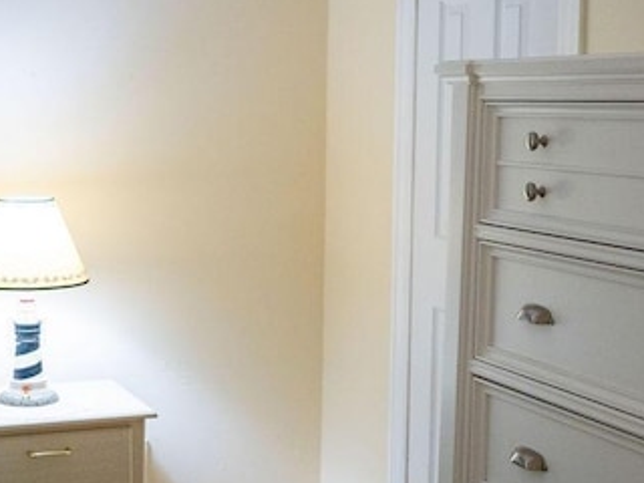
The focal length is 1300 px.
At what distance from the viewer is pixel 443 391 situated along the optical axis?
2375mm

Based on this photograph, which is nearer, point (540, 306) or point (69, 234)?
point (540, 306)

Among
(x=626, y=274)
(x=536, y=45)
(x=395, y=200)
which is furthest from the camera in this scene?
(x=395, y=200)

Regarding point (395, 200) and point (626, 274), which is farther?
point (395, 200)

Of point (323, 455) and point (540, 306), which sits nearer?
point (540, 306)

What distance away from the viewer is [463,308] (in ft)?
7.54

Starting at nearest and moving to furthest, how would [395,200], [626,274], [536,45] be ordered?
[626,274] → [536,45] → [395,200]

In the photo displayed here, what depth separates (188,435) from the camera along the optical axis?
146 inches

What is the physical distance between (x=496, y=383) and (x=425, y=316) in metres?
1.11

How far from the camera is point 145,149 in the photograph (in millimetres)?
3561

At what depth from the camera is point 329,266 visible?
3.82 metres

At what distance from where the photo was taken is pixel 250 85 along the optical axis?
3.68 meters

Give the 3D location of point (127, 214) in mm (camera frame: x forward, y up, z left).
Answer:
(3558, 75, 534)

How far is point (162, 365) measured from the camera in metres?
3.66

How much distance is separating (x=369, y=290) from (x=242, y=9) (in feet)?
2.83

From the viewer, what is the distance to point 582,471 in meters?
2.06

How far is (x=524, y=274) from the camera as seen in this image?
85.6 inches

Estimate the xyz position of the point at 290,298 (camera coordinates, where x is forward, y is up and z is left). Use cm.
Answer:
(381, -17, 9)

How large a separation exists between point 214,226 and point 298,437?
689 millimetres

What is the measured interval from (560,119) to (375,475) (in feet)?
5.81

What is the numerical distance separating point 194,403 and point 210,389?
0.06 meters

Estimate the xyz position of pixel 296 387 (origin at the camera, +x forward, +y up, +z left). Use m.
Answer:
(3.84, -0.43, 0.07)

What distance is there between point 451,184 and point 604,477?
0.58 metres
